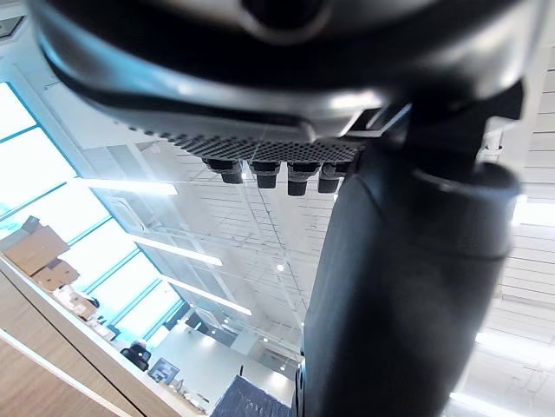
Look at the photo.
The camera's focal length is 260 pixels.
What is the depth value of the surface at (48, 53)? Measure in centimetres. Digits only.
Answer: 4.3
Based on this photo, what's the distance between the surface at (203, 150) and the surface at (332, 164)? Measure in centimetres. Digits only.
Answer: 6.8
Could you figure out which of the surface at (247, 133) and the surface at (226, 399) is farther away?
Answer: surface at (226, 399)
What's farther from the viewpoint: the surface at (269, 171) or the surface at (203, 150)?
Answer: surface at (269, 171)
